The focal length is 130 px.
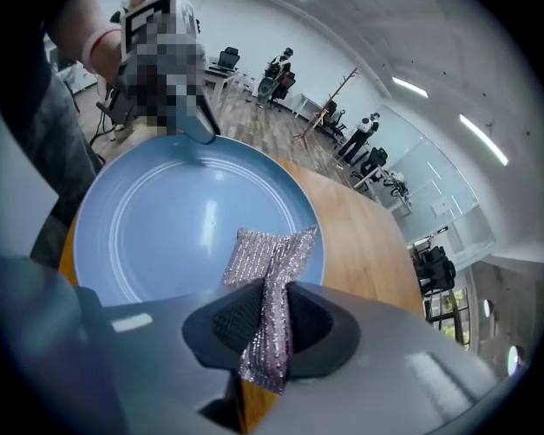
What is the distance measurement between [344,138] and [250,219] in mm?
5913

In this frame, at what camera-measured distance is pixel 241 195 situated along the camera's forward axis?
0.165 m

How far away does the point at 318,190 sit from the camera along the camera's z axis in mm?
279

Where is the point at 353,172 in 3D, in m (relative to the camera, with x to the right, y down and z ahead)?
(2.278, -1.247, 3.217)

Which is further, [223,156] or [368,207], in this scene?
[368,207]

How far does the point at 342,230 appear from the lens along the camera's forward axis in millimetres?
248

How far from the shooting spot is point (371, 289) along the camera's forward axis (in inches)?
8.13

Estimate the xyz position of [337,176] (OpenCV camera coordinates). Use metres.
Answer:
(1.364, -0.863, 2.518)

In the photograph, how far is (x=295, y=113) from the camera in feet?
12.243

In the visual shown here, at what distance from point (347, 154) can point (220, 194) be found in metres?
4.324

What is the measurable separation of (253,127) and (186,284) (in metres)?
2.476

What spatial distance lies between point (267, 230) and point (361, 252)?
0.735 feet

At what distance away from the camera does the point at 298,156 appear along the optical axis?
211.1 cm

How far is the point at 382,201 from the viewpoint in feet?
10.318

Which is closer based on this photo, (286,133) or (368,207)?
(368,207)

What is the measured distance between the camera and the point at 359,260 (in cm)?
23.0

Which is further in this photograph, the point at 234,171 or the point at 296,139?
the point at 296,139
